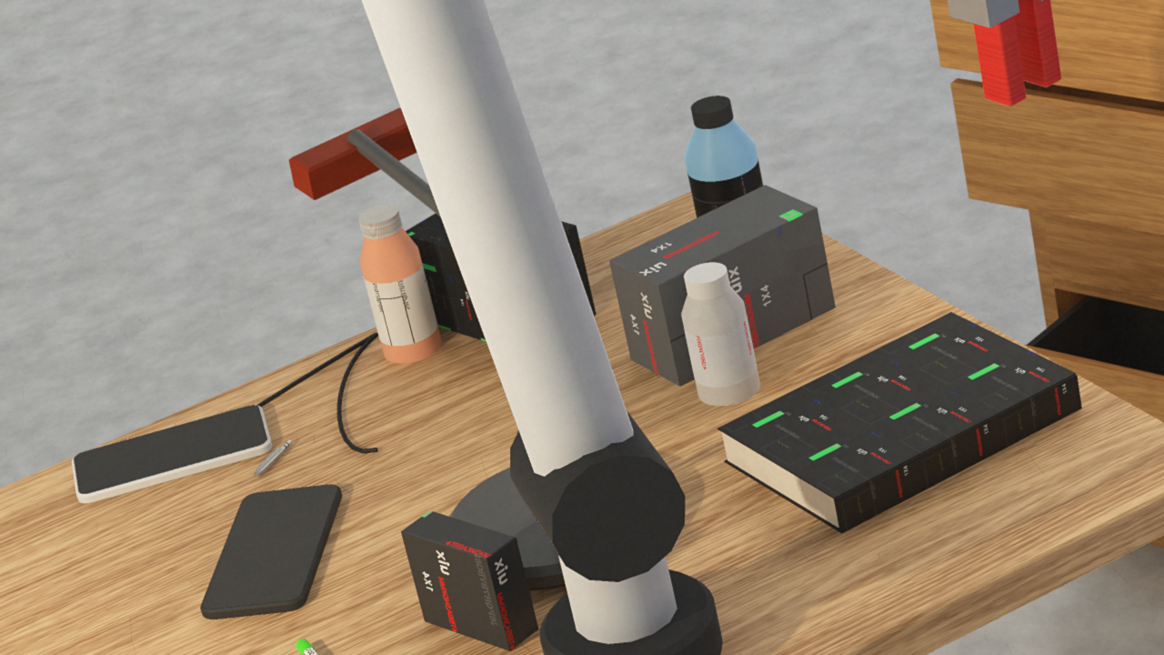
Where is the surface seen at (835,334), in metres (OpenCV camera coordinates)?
(0.181, 0.005, 2.302)

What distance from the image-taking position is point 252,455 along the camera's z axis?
231.0cm

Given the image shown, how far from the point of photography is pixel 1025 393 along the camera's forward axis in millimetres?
2122

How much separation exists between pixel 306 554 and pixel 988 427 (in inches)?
18.23

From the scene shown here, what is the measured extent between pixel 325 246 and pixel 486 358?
2.143 meters

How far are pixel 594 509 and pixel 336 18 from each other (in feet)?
11.350

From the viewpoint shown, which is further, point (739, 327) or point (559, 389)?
point (739, 327)

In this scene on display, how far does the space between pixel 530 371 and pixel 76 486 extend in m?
0.575

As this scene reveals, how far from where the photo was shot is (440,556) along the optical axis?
2.022 meters

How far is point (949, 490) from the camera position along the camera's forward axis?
82.09 inches

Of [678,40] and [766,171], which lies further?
[678,40]

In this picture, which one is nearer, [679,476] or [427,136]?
[427,136]

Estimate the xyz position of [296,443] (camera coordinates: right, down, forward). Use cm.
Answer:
(-20.5, 8.4, 231.9)

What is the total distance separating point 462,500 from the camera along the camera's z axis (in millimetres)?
2163

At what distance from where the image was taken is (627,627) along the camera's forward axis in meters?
1.935

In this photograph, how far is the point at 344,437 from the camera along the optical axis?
230.6 cm

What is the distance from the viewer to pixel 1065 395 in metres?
2.131
